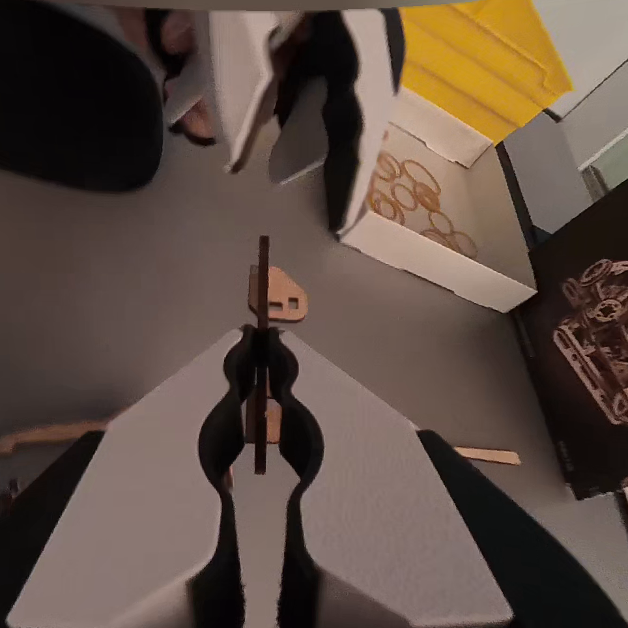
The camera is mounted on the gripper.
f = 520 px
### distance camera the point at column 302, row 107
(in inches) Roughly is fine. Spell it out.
Nine inches.

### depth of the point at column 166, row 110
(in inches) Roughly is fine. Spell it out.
Eight inches.

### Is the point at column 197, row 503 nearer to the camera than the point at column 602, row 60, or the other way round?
The point at column 197, row 503.

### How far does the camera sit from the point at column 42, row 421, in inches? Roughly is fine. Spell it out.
Eight inches.

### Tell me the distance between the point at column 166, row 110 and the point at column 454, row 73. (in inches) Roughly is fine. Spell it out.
Fourteen inches.

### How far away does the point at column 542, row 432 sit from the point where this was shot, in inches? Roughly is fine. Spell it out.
Sixteen inches.

